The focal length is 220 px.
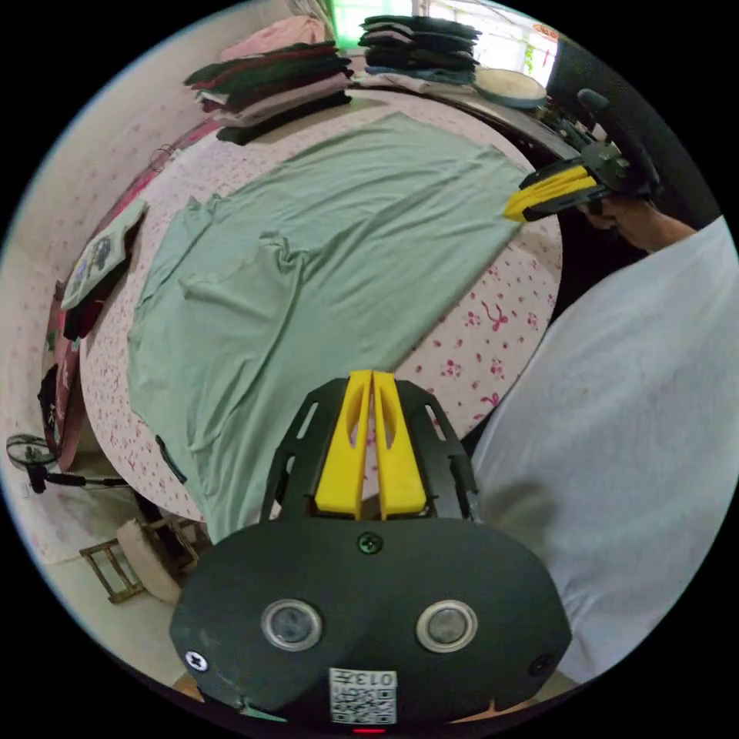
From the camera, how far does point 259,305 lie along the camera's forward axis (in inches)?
8.87

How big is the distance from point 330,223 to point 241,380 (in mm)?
223

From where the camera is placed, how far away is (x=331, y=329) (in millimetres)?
218

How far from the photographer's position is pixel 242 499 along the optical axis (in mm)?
194

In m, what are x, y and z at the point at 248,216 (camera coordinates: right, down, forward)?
(-0.196, -0.247, 0.251)

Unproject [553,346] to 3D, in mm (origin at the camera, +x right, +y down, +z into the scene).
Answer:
(191, -29, 181)

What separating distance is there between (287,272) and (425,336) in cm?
17.6

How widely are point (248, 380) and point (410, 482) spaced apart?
21.2 centimetres

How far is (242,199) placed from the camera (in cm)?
26.0

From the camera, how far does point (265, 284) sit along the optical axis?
229mm

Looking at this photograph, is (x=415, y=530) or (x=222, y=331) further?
(x=222, y=331)

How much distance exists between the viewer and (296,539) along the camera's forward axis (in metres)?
0.045

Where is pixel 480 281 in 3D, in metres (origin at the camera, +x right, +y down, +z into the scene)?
(0.126, -0.109, 0.221)

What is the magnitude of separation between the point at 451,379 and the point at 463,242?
178 millimetres

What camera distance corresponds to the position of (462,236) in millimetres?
231

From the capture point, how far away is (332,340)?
0.216 metres

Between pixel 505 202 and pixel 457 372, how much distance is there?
32.2 cm

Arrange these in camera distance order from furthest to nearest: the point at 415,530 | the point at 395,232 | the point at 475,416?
the point at 395,232
the point at 475,416
the point at 415,530

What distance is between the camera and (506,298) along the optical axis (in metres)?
0.217

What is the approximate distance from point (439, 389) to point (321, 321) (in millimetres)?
139

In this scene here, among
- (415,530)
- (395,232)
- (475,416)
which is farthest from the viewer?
(395,232)

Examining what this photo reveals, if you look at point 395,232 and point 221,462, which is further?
point 395,232

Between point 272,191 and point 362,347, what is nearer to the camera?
point 362,347
